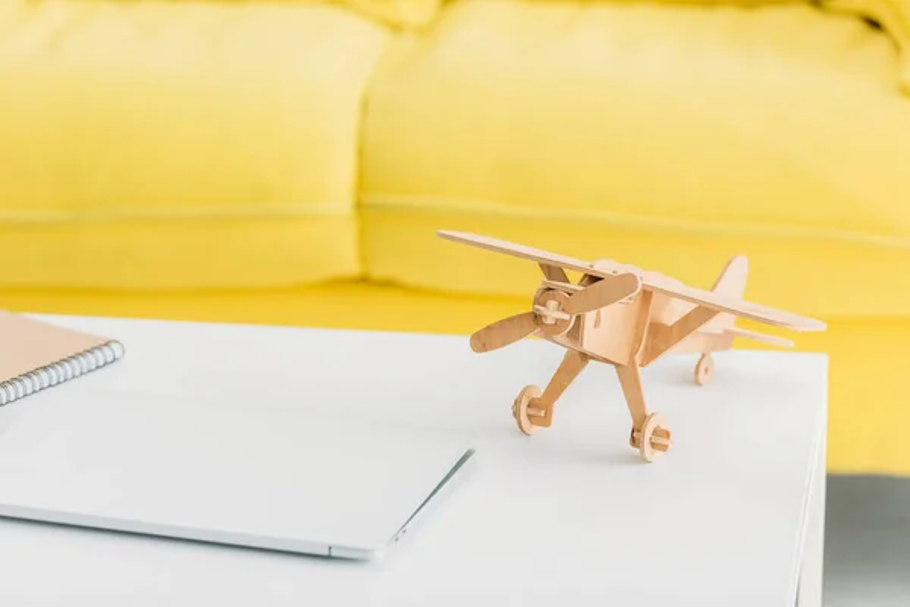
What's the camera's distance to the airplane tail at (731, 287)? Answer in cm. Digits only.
152.1
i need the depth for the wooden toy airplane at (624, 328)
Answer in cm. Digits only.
136.8
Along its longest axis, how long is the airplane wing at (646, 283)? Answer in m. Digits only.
0.254
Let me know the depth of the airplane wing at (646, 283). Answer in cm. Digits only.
135.3
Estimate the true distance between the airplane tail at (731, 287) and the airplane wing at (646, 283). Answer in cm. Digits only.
18.5
